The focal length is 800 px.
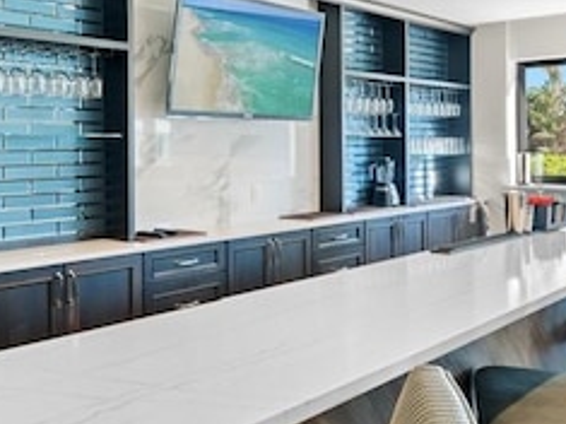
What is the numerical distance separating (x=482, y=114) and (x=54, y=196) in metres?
4.09

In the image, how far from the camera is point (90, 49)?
390cm

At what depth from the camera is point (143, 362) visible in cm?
128

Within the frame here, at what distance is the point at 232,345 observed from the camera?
4.52ft

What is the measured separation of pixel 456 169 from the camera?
682cm

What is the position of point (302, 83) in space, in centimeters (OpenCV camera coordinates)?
(12, -81, 496)

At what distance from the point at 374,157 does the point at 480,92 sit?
140 centimetres

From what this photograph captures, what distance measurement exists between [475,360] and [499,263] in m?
0.33

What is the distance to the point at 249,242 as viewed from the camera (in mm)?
4304

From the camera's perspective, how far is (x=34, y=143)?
3748mm

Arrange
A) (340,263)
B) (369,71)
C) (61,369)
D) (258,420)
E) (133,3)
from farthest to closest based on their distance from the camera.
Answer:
(369,71) > (340,263) > (133,3) > (61,369) > (258,420)

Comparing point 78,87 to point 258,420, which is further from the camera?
point 78,87

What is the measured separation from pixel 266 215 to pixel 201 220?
1.95 feet

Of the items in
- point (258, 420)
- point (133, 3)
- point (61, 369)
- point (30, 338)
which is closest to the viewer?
point (258, 420)

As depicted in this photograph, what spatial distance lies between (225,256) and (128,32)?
4.02ft

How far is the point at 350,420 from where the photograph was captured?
64.2 inches

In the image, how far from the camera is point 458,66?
6.79m

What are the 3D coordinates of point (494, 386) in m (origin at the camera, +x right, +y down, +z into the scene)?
(0.49, 0.40, 1.87)

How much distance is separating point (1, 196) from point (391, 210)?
2760mm

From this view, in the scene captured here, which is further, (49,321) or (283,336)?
(49,321)

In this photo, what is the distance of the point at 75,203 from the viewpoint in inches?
155

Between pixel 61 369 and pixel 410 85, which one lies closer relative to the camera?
pixel 61 369

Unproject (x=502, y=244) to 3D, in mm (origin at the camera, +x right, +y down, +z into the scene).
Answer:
(768, 108, 2811)
